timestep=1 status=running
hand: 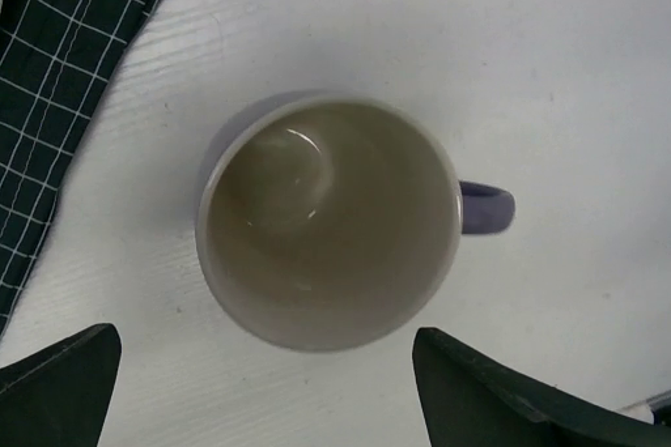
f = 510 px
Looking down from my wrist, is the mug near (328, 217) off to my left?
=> no
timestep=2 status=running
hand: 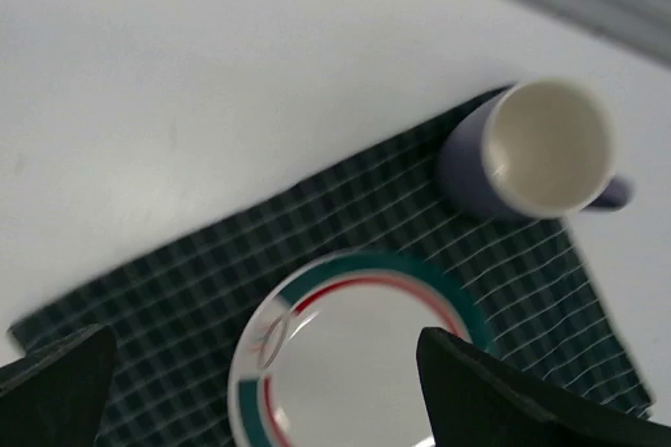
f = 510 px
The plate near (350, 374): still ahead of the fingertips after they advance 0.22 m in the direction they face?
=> no
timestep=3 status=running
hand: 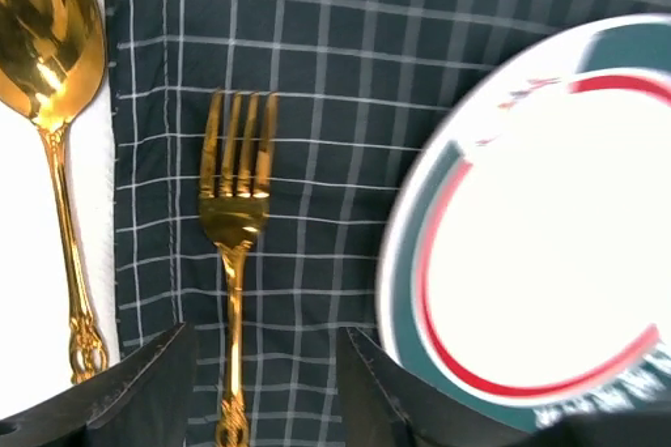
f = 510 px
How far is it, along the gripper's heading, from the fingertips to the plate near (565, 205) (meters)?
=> 0.090
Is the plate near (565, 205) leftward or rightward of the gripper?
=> right
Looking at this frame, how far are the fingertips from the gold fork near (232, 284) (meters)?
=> 0.064
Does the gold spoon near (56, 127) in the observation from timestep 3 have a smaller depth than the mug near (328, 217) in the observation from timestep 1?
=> yes
